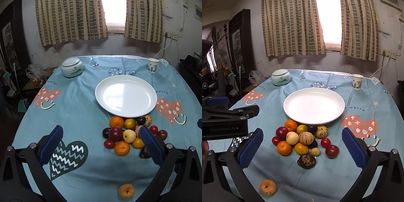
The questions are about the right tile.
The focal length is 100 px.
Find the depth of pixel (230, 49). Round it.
Maybe 1.31 m.
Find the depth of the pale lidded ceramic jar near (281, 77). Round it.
Maybe 0.58 m.
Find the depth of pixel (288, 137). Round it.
Maybe 0.25 m.
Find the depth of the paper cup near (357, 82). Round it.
Maybe 0.47 m.
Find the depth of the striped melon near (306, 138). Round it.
Maybe 0.23 m.
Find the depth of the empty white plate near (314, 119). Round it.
Maybe 0.35 m.
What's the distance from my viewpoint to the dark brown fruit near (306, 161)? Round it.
0.21 m, roughly.
